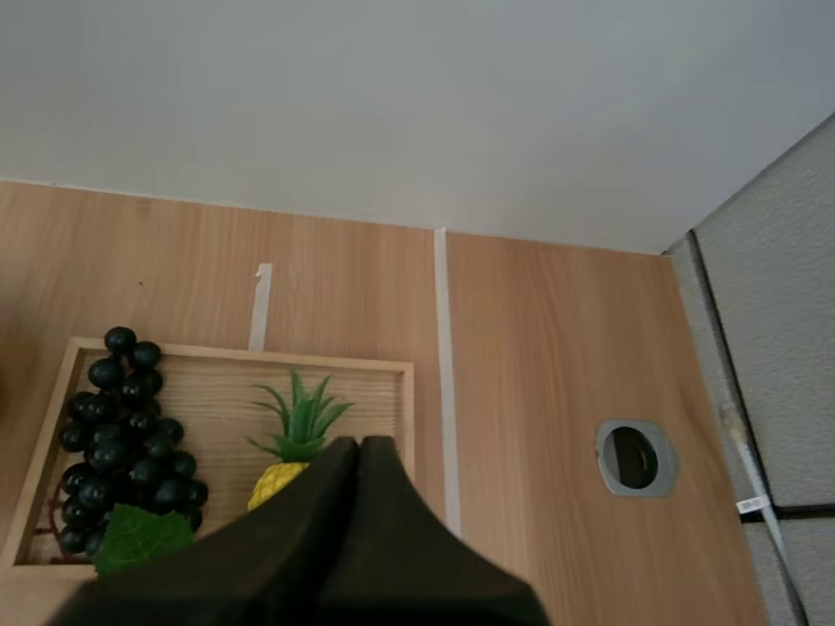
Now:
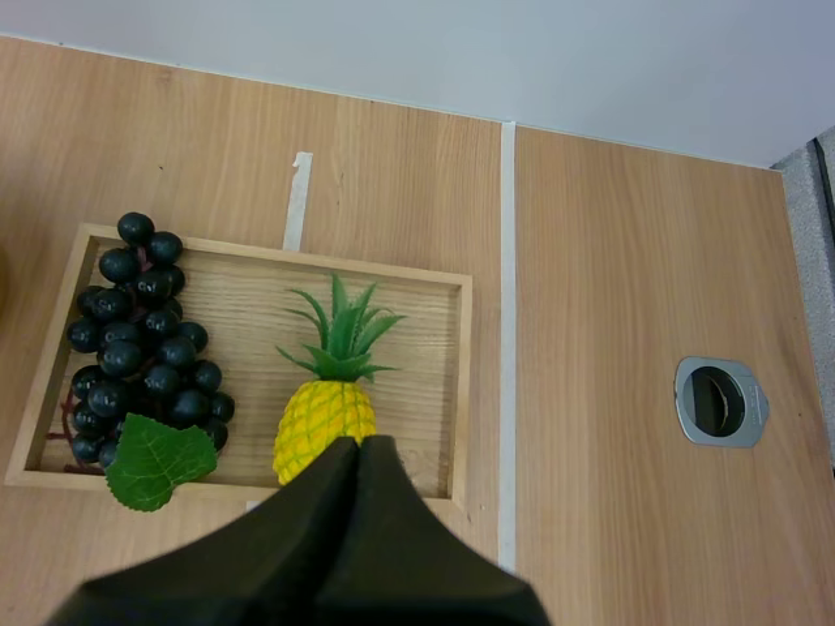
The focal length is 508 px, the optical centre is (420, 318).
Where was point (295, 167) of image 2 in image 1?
[258, 277]
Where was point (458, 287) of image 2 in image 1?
[402, 373]
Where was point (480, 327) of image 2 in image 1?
[423, 406]
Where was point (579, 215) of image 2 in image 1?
[504, 304]
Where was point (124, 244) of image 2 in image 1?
[109, 354]
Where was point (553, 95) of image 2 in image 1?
[474, 208]
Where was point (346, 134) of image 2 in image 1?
[301, 247]
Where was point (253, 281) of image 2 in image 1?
[223, 378]
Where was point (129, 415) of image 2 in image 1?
[117, 505]
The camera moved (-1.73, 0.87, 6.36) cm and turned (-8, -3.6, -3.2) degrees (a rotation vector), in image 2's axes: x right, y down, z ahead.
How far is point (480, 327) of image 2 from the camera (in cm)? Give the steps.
Same point in image 1: (423, 406)
Lens distortion: small
With the camera's turn undone = (423, 406) rotated by (8, 3.6, 3.2) degrees = (452, 335)
Shift in x = 452 - 480 = -28 px
Pixels from centre = 452 - 420 = 32 px
Depth = (focal length · move right - pixels from centre · move ahead) / shift = (508 · (-1.73) - 32 · 6.36) / (-28) = (-878.84 - 203.52) / (-28) = -1082.36 / (-28) = 38.7 cm
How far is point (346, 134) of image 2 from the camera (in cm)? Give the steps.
Same point in image 1: (301, 247)
Lens distortion: small
With the camera's turn undone = (301, 247) rotated by (8, 3.6, 3.2) degrees = (337, 168)
Shift in y = 168 - 134 = 34 px
Pixels from centre = 168 - 318 = -150 px
Depth = (focal length · move down - pixels from centre · move ahead) / shift = (508 · 0.87 - (-150) · 6.36) / 34 = (441.96 - (-954)) / 34 = 1395.96 / 34 = 41.1 cm
